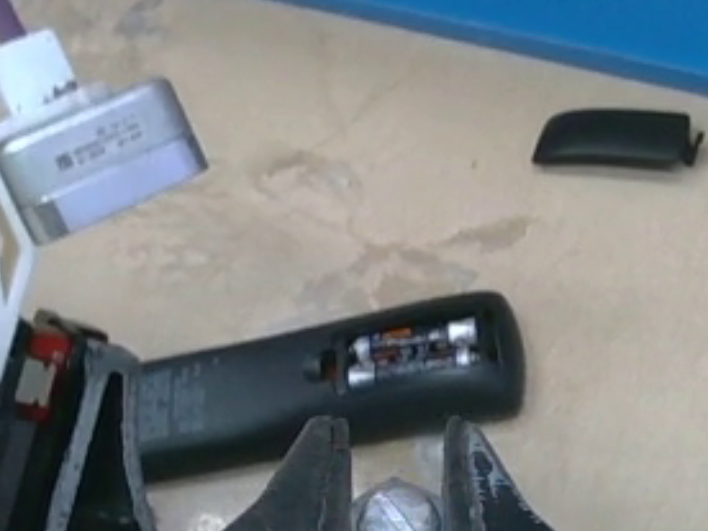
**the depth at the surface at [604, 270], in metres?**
Approximately 0.356 m

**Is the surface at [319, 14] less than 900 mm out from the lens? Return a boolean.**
True

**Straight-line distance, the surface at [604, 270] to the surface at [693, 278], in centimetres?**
Approximately 3.1 cm

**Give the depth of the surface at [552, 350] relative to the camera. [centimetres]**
Approximately 34.5 cm

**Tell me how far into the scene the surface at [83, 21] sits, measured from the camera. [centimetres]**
Approximately 52.7 cm

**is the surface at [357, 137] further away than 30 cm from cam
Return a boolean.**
True

